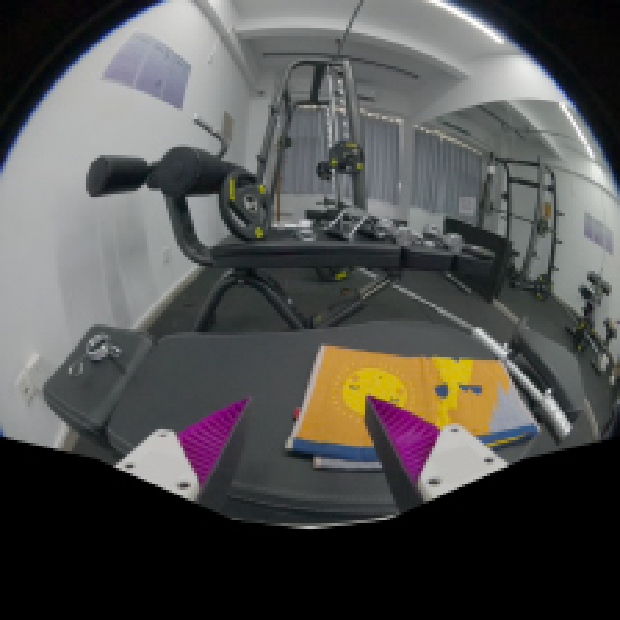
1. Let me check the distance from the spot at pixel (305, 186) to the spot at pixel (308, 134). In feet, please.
3.5 feet
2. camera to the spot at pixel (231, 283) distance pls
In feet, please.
2.9 feet
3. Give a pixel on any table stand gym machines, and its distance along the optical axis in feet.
(347, 159), 5.8 feet
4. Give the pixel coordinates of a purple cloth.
not in the image
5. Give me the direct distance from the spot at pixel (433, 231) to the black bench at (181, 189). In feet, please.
3.3 feet
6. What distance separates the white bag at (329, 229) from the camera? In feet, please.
no white bag in this image
